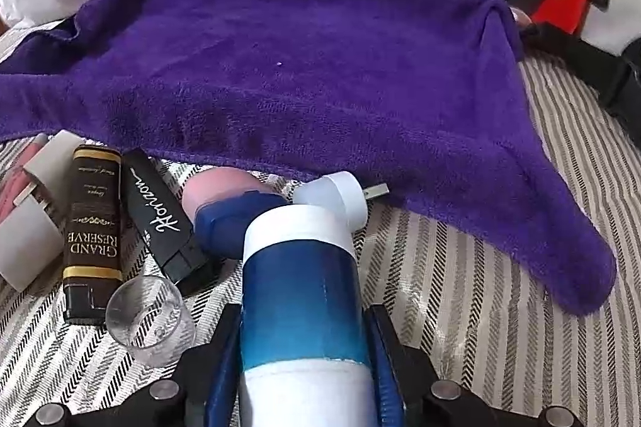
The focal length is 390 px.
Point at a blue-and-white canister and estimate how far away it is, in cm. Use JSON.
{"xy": [308, 411], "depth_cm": 7.7}
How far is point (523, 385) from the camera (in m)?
0.11
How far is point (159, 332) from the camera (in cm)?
12.3
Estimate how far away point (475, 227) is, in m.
0.14
